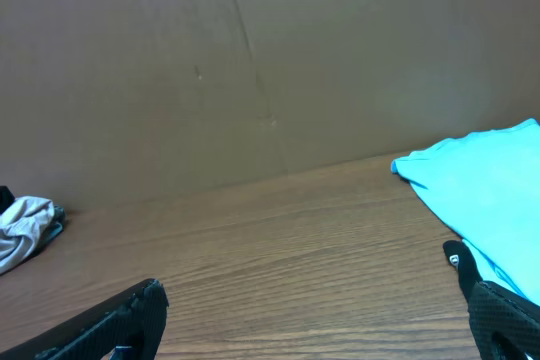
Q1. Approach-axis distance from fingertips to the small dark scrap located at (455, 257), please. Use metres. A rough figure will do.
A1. 0.19 m

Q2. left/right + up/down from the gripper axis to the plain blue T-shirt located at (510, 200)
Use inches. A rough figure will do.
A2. right 9 in, down 4 in

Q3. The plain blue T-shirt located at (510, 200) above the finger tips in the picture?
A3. yes

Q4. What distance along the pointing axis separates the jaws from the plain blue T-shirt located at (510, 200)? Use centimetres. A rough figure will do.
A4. 27 cm

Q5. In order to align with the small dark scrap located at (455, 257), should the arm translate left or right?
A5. right

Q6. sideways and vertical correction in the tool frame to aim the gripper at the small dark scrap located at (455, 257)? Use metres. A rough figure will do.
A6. right 0.14 m, down 0.14 m

